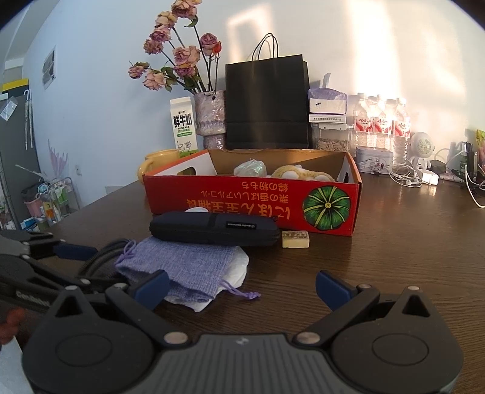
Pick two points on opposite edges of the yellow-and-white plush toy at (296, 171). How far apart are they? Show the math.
Physical size ≈ 8.6 cm
Edge pixels: (275, 170), (329, 174)
Size in the image = √((329 - 275)² + (174 - 170)²) = 54 px
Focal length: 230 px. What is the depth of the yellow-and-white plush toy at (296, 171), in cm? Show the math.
Distance from the camera = focal length × physical size / size in the image = 230 × 8.6 / 54 = 36.6 cm
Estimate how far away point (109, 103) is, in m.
0.97
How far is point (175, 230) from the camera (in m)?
0.23
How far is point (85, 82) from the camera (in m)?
0.99
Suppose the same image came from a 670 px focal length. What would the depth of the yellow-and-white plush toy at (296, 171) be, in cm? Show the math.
Distance from the camera = focal length × physical size / size in the image = 670 × 8.6 / 54 = 106.7 cm
